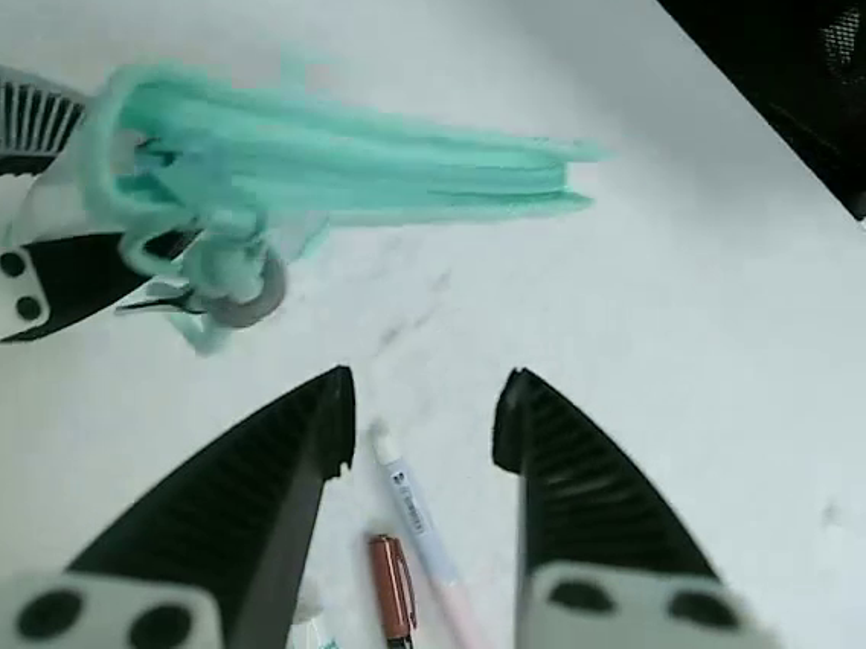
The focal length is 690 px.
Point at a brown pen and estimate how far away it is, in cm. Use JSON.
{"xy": [392, 581], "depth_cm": 32.6}
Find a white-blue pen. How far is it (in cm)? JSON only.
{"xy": [409, 503], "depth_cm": 34.5}
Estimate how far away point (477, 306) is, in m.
0.387
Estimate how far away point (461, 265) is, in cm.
38.8
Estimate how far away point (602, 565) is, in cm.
8.2
